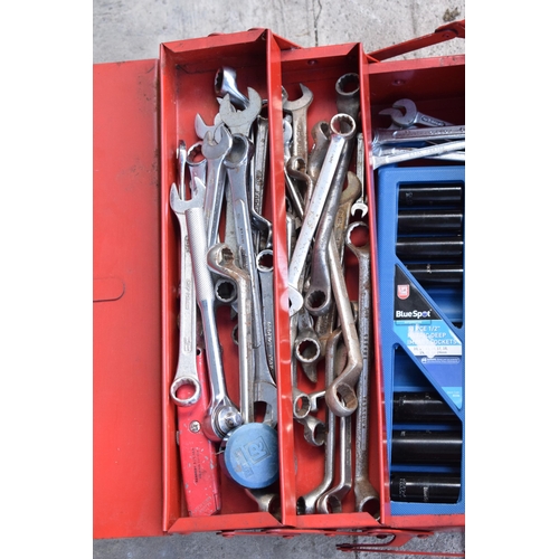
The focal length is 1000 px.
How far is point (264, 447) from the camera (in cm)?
89.6
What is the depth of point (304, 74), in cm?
100.8
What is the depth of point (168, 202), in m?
0.951
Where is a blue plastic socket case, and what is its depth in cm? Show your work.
Pixel: (424, 313)
Edge pixels: (420, 169), (427, 511)
Size in pixels = √((427 - 420)² + (511 - 169)²) = 342 px
Real size ≈ 33.0 cm
Distance = focal length · real size / size in pixels = 1000 · 33.0 / 342 = 96.5 cm
